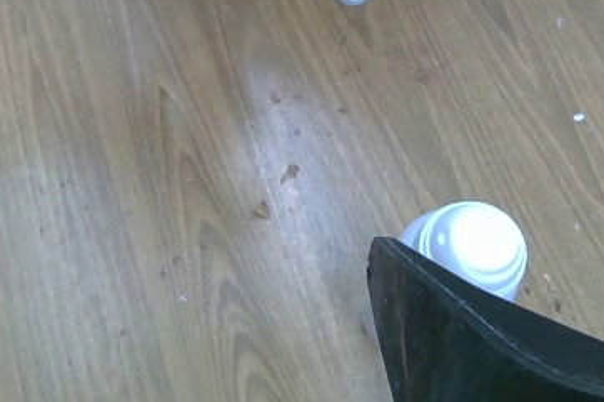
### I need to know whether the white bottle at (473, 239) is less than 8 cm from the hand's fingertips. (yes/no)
no

